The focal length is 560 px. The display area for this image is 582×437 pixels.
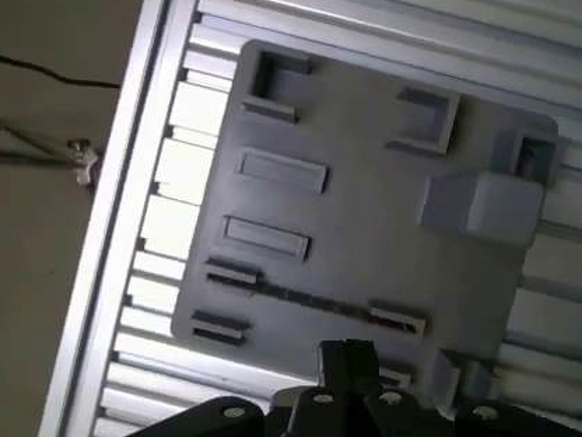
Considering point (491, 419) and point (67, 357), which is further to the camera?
point (67, 357)

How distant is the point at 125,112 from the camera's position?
0.373 m

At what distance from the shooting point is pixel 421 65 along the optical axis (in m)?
0.367

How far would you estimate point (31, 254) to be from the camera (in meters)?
1.152

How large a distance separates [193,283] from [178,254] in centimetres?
2.6

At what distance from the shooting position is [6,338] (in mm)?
1164

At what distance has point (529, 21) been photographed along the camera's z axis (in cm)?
36.3

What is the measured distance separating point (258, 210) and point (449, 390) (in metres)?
0.163

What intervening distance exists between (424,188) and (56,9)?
1.061 meters

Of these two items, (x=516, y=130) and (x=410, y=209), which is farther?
(x=410, y=209)

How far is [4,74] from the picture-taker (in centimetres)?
116.2

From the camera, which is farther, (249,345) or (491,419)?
(249,345)

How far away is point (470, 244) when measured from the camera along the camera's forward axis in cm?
36.4

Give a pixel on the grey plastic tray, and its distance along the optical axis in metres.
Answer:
(343,206), 0.364 metres

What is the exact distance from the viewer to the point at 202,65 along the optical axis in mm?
372

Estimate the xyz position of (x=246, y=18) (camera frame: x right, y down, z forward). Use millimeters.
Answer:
(-30, -134, 370)

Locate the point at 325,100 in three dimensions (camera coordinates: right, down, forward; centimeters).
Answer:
(2.3, -7.8, 36.2)

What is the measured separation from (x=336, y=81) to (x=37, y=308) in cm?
101.1
